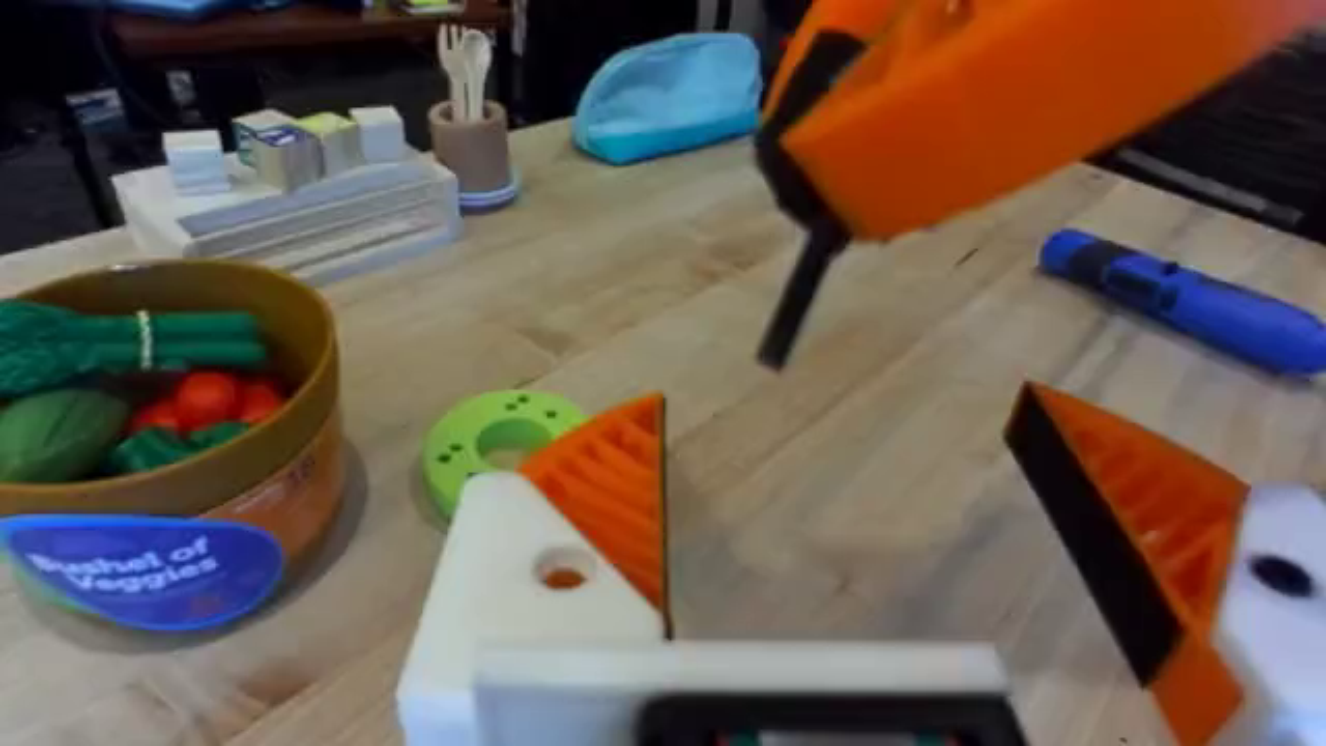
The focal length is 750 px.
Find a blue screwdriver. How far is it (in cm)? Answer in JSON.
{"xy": [1250, 324], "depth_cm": 52.8}
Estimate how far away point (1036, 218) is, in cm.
71.0
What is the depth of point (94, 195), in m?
1.278
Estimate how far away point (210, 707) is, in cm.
27.7
